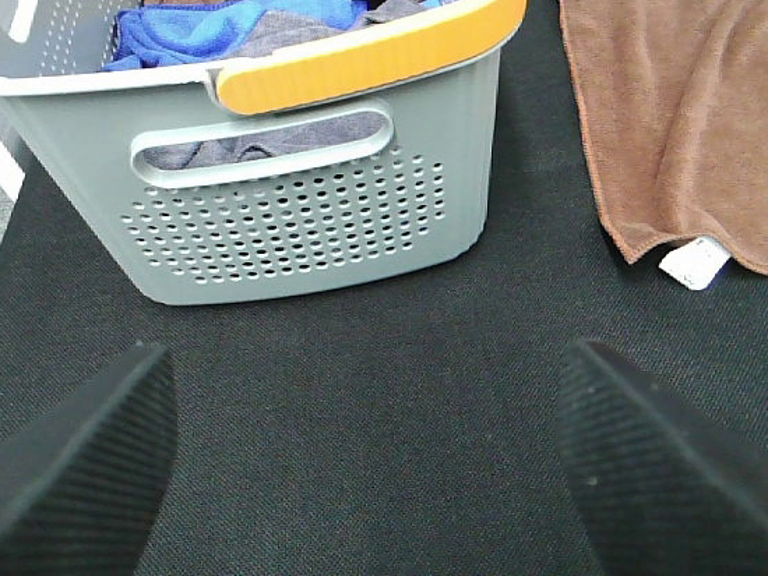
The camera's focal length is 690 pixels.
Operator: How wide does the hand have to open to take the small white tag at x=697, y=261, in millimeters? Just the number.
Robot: 25
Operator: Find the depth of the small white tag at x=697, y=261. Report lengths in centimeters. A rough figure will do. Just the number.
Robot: 40
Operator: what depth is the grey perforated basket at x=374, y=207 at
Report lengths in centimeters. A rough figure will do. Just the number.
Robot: 37
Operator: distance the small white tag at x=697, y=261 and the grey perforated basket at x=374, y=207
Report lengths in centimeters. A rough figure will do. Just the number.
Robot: 19
